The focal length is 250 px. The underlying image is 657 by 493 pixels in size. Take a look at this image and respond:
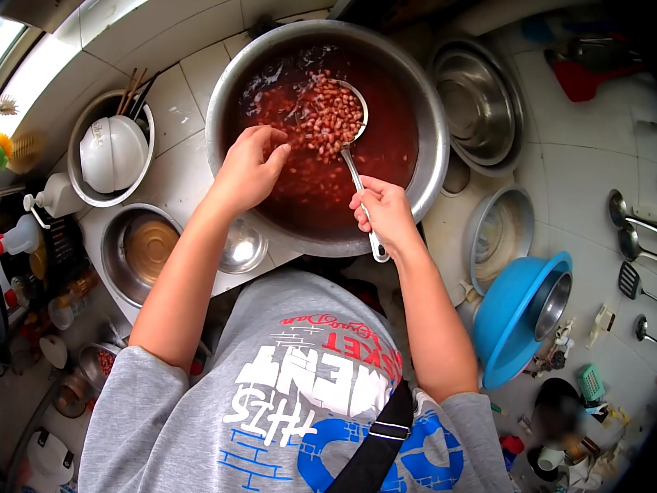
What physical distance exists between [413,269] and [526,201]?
1.707 ft

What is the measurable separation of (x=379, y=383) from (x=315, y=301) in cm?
21.6

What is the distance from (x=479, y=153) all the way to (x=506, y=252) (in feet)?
1.138

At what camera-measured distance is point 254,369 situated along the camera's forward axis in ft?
0.739

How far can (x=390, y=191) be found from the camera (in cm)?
35.3

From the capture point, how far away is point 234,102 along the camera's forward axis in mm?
340

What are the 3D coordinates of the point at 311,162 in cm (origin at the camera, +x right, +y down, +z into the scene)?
(-2.9, -15.2, 44.1)

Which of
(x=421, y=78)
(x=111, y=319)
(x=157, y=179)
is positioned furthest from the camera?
(x=111, y=319)

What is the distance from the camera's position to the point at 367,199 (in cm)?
37.2

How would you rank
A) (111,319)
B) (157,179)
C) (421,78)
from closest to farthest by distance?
(421,78)
(157,179)
(111,319)

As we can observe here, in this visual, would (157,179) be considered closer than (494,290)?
Yes

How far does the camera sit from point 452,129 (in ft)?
1.792

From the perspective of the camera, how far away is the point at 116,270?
39.6 centimetres

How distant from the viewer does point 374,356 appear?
1.008ft

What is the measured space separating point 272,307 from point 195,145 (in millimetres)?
356

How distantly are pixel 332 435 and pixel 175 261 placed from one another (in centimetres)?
24.4

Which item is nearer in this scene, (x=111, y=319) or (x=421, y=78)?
(x=421, y=78)

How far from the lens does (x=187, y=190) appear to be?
0.445 m

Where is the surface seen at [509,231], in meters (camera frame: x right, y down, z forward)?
(0.565, -0.049, 0.635)

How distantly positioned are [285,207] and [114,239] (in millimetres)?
373

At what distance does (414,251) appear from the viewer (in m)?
0.332

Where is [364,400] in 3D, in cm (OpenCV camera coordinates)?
(4.3, 16.5, 23.5)
